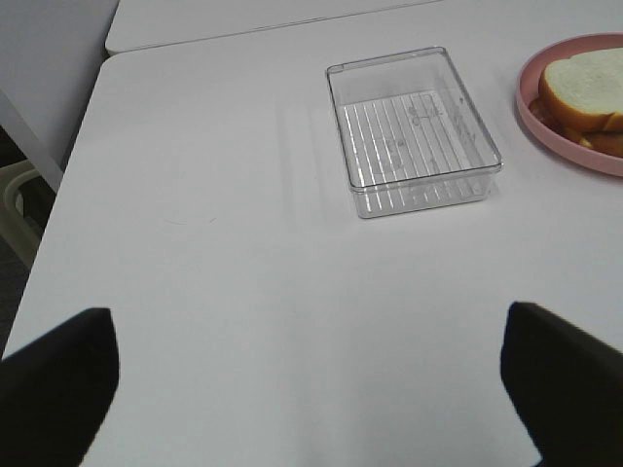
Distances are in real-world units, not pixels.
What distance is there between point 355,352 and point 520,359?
0.266m

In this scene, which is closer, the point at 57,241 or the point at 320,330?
the point at 320,330

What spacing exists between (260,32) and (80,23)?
24.9 centimetres

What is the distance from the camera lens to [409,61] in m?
0.534

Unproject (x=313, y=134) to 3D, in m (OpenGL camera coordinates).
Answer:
(0.005, 0.086, -0.535)

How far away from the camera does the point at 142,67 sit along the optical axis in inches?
26.12

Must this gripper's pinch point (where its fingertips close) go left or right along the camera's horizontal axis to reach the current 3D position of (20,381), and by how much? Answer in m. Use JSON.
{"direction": "left", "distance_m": 0.050}

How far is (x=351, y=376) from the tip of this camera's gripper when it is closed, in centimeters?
25.5

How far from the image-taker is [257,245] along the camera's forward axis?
446 millimetres

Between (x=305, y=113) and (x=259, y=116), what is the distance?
0.054 meters

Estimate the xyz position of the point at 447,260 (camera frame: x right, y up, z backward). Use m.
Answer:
(0.118, -0.041, -0.412)

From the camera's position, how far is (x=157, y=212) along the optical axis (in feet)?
1.601

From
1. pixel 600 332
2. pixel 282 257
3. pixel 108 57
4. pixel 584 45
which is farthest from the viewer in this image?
pixel 108 57

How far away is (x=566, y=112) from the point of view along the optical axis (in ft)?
1.465

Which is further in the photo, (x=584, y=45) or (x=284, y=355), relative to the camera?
(x=584, y=45)

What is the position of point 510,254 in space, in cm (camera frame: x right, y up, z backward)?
(17.0, -3.6, -40.8)

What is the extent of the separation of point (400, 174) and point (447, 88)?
12.4cm

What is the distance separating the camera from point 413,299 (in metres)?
0.392

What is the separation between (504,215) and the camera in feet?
1.426

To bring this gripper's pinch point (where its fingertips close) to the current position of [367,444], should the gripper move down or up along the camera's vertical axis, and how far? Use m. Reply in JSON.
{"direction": "down", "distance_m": 0.125}

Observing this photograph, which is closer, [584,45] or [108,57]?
[584,45]

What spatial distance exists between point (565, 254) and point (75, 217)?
46.3 cm

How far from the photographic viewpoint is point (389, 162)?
49.3 centimetres

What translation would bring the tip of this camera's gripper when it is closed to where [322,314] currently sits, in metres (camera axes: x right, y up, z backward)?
(0.011, -0.052, -0.272)

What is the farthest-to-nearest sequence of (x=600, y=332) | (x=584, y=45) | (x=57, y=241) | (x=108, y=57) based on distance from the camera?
1. (x=108, y=57)
2. (x=584, y=45)
3. (x=57, y=241)
4. (x=600, y=332)

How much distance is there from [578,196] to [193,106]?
434 mm

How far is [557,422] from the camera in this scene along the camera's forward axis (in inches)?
3.92
